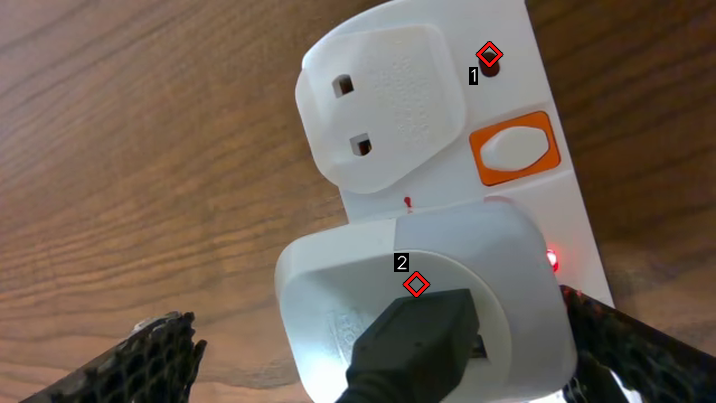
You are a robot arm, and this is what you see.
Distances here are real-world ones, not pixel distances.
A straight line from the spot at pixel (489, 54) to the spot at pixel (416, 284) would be 6.3 cm long.
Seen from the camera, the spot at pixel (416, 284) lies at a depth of 7.4 cm.
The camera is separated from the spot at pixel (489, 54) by 9.4 cm.
